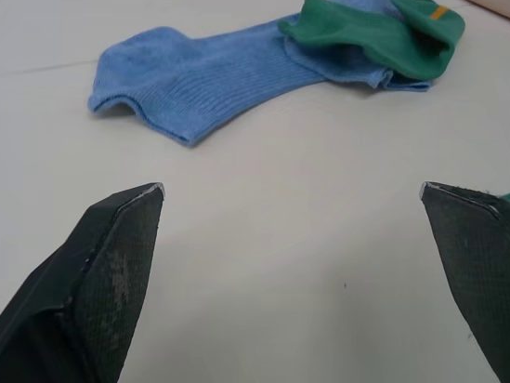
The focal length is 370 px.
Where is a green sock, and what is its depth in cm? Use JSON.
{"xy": [416, 47], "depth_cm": 25.4}
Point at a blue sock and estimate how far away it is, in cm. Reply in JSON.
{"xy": [183, 85], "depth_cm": 19.6}
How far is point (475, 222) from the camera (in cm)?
7.6
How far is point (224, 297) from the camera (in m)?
0.12
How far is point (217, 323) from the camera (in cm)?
11.5
